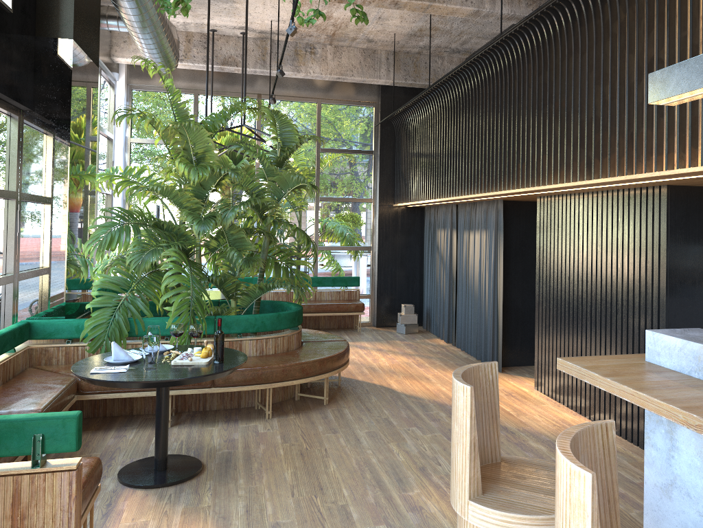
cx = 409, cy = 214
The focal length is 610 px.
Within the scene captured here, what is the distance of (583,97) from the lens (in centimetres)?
473

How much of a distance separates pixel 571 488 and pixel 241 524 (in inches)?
102

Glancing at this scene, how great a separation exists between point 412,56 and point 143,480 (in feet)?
24.2

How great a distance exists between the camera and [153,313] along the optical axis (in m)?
6.49

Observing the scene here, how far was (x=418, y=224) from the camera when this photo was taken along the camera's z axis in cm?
1036

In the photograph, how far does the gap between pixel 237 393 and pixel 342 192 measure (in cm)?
510

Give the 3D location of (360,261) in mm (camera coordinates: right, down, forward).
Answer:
(-838, 785, 10319)

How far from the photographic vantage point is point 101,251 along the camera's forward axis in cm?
536

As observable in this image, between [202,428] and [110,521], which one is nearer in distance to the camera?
[110,521]

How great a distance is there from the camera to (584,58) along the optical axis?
15.6 ft

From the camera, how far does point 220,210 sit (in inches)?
225

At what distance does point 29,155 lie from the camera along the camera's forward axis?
5.24 meters

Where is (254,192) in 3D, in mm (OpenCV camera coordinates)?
(-1613, -239, 6328)

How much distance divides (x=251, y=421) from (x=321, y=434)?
2.35 ft

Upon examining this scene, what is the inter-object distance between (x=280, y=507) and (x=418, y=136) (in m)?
6.16

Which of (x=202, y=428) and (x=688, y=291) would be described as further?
(x=202, y=428)

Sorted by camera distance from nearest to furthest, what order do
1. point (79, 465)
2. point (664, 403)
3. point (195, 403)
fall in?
1. point (664, 403)
2. point (79, 465)
3. point (195, 403)

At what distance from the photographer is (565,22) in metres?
4.93

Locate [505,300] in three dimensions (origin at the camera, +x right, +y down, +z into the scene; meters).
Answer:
(1.17, 1.03, 7.43)

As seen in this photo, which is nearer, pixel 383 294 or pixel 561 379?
pixel 561 379

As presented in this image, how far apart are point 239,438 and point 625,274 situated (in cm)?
335

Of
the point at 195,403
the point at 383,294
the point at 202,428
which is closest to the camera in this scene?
the point at 202,428

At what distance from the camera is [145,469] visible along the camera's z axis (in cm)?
409
